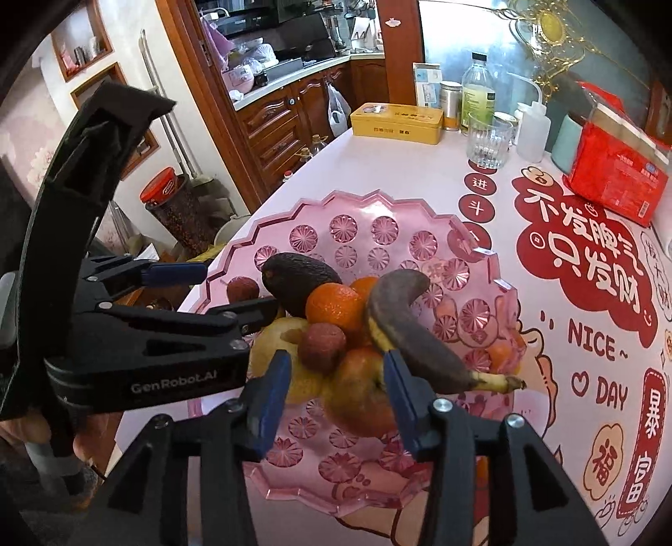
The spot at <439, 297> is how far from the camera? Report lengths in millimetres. Close to 220 millimetres.
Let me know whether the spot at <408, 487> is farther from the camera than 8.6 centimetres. yes
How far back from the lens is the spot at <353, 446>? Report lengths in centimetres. Approximately 16.3 centimetres.
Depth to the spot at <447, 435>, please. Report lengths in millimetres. Looks like 62 millimetres.
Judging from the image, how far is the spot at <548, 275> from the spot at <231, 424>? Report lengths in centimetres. roughly 34.1 centimetres
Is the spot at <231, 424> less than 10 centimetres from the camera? yes
